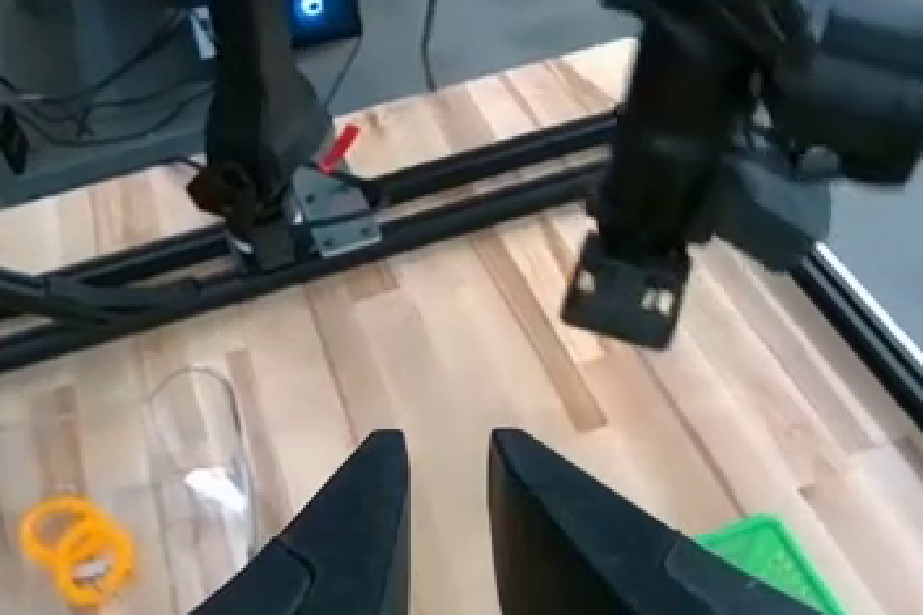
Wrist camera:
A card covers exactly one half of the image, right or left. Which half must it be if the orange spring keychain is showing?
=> Right
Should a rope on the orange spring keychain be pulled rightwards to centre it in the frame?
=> Yes
